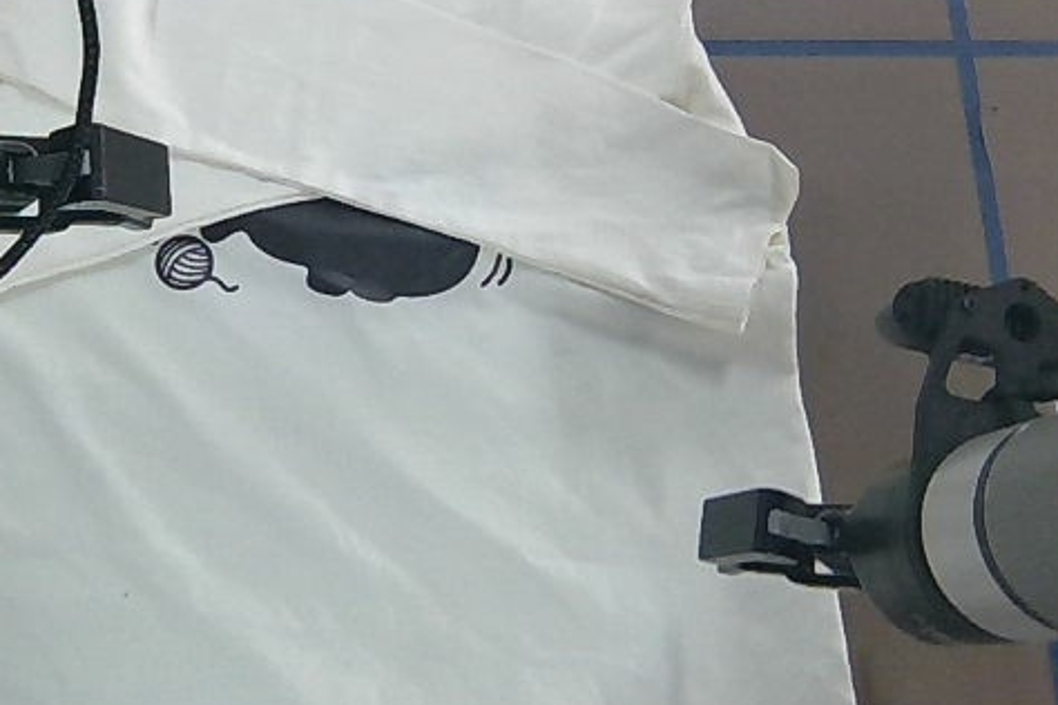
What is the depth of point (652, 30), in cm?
89.1
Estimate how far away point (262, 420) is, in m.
0.820
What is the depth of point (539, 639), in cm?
78.2
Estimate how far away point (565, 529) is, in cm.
80.0
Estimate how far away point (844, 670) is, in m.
0.775
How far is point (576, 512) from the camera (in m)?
0.804
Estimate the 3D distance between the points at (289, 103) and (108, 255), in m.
0.132
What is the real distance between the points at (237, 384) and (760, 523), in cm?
28.9
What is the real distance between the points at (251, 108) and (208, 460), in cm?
20.0
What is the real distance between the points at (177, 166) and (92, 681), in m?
0.276
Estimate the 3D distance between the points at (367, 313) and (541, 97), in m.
0.160
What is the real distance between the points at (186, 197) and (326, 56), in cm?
11.8
